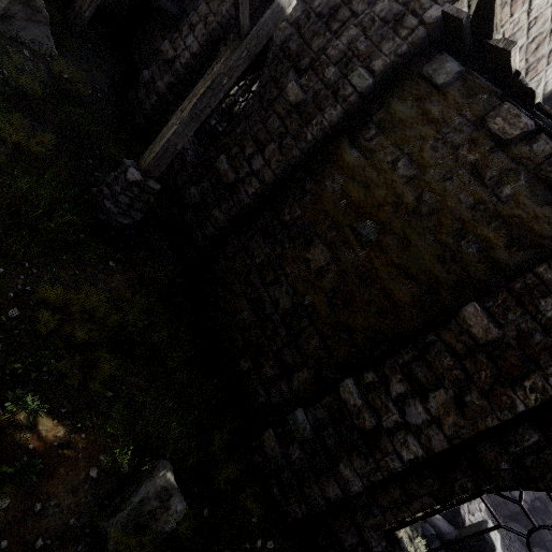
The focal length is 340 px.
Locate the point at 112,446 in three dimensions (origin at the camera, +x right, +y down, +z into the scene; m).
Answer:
(-2.08, 2.18, 4.33)

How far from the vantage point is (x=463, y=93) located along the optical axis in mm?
5345

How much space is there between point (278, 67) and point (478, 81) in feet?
13.5

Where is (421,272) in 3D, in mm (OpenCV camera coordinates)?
(2188, -44, 5068)

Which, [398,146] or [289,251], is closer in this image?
[398,146]

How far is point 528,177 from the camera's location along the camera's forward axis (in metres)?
4.60

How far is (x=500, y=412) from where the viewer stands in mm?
3879

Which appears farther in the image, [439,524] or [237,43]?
[439,524]

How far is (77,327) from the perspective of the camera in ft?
14.9

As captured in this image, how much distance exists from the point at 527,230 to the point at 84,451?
248 inches

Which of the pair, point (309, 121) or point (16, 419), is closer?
point (16, 419)

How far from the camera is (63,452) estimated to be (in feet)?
13.1

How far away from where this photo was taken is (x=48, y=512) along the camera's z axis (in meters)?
3.56

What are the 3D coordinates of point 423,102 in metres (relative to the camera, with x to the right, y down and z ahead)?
(2.41, -2.79, 5.67)

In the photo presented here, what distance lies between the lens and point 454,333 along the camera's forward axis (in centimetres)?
436

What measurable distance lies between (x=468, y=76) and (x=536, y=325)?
3.91 m

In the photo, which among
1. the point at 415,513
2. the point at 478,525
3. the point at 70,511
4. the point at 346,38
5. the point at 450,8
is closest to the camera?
the point at 70,511

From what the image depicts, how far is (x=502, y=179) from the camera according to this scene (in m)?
4.76

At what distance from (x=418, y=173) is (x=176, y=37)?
7912mm

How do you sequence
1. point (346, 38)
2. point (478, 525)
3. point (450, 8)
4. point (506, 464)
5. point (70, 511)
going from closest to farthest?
point (70, 511) → point (506, 464) → point (450, 8) → point (346, 38) → point (478, 525)

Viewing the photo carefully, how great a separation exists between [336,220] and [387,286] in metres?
1.52

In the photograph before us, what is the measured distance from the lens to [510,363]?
3946mm

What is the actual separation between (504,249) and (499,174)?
1.10 m
